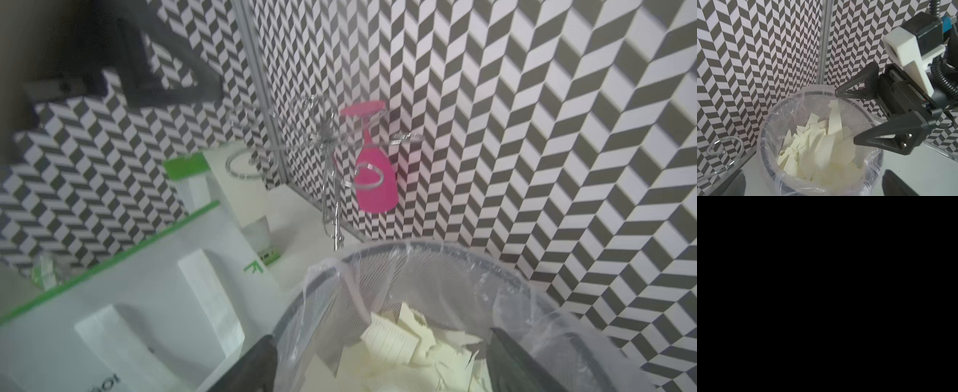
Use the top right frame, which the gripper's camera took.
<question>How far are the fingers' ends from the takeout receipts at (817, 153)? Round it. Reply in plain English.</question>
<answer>Around 11 inches, I'd say.</answer>
